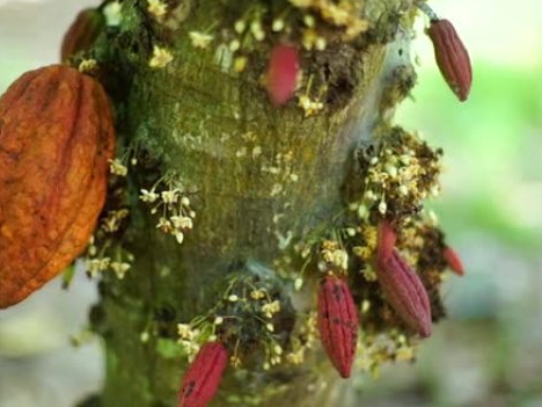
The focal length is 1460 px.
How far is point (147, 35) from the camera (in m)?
0.906
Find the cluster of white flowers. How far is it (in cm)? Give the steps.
Location: (400, 176)
Endpoints: (366, 219), (425, 143)
Size in the image = sqrt((425 - 366)**2 + (219 - 143)**2) = 96 px
Physical size ~ 6.3 cm
Depth = focal length * physical size / size in the image = 1460 * 6.3 / 96 = 95.8 cm
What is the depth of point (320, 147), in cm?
92.2
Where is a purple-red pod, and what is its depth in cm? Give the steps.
Location: (337, 322)
Endpoints: (331, 276), (344, 377)
Size in the image = sqrt((344 - 331)**2 + (377 - 276)**2) = 102 px
Physical size ~ 6.4 cm
Depth = focal length * physical size / size in the image = 1460 * 6.4 / 102 = 91.6 cm
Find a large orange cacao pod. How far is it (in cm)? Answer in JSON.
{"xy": [38, 183], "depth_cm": 91.3}
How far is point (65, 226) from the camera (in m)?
0.925
